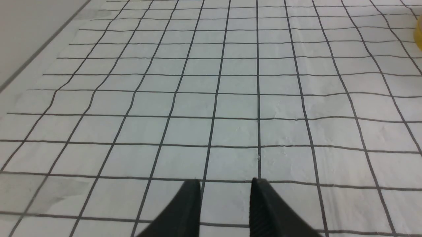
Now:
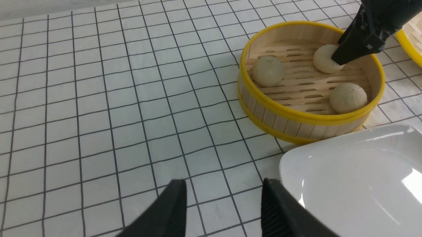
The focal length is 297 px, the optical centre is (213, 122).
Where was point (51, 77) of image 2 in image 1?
[207, 3]
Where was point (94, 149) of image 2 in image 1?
[237, 54]
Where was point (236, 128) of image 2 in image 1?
[412, 64]
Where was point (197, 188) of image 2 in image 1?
[356, 105]
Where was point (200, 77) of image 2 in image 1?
[365, 19]
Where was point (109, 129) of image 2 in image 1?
[255, 43]
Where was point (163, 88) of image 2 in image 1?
[319, 21]
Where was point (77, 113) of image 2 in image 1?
[225, 28]
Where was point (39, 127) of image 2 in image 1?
[188, 32]
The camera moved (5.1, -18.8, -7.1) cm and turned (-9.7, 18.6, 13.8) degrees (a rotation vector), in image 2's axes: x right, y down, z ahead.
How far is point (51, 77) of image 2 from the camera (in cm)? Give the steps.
Match in image 1: (207, 3)
Lens distortion: small
Corrected for the turn = (207, 3) rotated by (9.7, -18.6, -13.8) degrees = (60, -55)
Disparity in y = -55 − 77 = -132 px
Pixels from centre = -55 − 122 = -177 px
Depth = (focal length × move down − pixels from centre × move ahead) / disparity = (297 × (-18.8) − (-177) × (-7.1)) / (-132) = (-5583.6 − 1256.7) / (-132) = -6840.3 / (-132) = 51.8 cm
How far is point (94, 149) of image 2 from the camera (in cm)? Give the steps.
Match in image 1: (237, 54)
Lens distortion: small
Corrected for the turn = (237, 54) rotated by (9.7, -18.6, -13.8) degrees = (113, 3)
Disparity in y = 3 − 149 = -146 px
Pixels from centre = 3 − 122 = -119 px
Depth = (focal length × move down − pixels from centre × move ahead) / disparity = (297 × (-18.8) − (-119) × (-7.1)) / (-146) = (-5583.6 − 844.9) / (-146) = -6428.5 / (-146) = 44.0 cm
